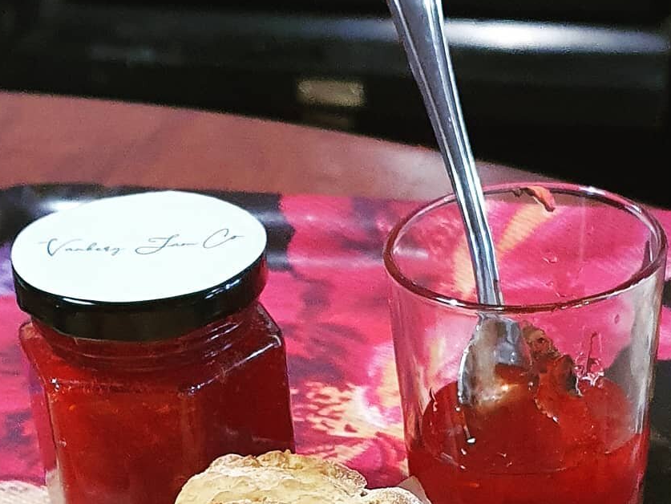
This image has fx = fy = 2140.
Operator: Guess how far the white jar lid is from the lens. Answer in cm.
Robot: Approximately 48.6 centimeters.
Operator: The white jar lid — how long is it in cm?
Robot: Approximately 5.7 centimeters.
Operator: distance from camera to the glass jar of jam in cm?
Robot: Approximately 47.9 centimeters.
